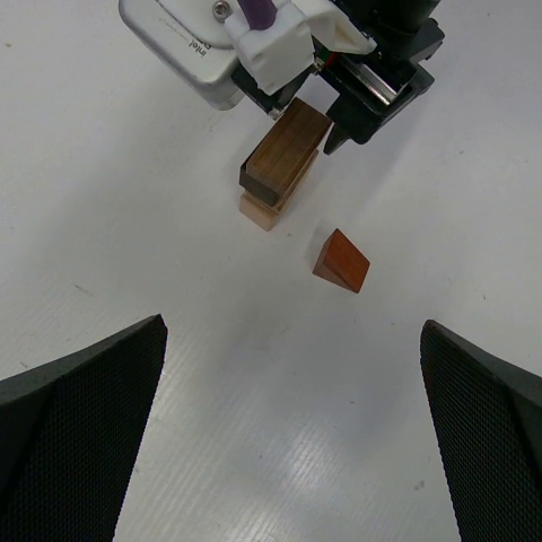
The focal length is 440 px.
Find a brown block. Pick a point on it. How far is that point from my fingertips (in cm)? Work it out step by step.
Where the fingertips would meet: at (290, 326), depth ≈ 14.9 cm
Brown block: at (343, 265), depth ≈ 34.0 cm
Ahead = object depth - fingertip depth = 34.0 - 14.9 = 19.1 cm
Right of the fingertips ≈ 3.4 cm
Down from the fingertips ≈ -2.4 cm
Straight-line distance = √(ahead² + right² + down²) = √(19.1² + 3.4² + (-2.4)²) = 19.5 cm
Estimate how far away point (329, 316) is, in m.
0.36
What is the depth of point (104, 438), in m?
0.10
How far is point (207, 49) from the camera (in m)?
0.13
